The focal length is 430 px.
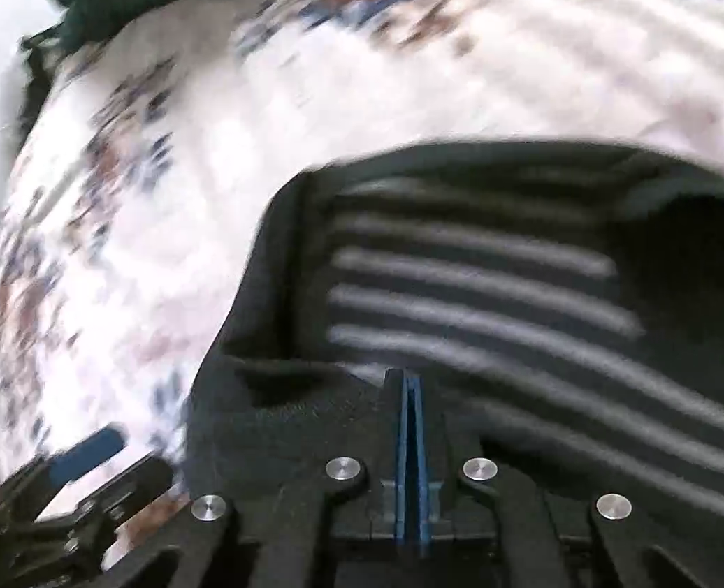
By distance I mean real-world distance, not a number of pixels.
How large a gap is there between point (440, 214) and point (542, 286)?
49 millimetres

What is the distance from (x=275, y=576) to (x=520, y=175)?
150mm

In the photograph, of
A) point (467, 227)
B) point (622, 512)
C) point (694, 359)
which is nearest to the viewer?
point (622, 512)

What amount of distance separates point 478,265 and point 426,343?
0.113ft

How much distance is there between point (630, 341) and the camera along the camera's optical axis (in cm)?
12.8

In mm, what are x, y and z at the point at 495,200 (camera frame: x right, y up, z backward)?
(50, 35, -154)

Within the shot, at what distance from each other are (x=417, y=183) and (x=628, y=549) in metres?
0.146

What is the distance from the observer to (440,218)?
16.3 centimetres

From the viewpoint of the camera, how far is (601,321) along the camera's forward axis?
133 millimetres

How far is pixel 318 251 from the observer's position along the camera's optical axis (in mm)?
178

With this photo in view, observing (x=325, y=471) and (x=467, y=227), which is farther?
(x=467, y=227)

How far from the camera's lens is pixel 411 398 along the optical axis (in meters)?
0.104

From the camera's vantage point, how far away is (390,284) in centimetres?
16.5

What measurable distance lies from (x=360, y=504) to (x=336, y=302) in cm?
10.7

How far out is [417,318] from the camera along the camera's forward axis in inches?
6.21

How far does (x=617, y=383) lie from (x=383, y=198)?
115 millimetres

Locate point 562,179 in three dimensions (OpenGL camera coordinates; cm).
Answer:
(7.4, 4.3, -14.3)

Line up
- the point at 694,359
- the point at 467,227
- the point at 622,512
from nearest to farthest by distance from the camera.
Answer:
the point at 622,512, the point at 694,359, the point at 467,227

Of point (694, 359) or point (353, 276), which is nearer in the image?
point (694, 359)

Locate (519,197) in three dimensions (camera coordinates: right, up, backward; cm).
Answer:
(5.9, 3.6, -15.1)

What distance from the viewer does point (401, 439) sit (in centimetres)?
8.9

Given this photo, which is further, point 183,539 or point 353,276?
point 353,276

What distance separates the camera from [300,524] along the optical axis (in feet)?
0.210
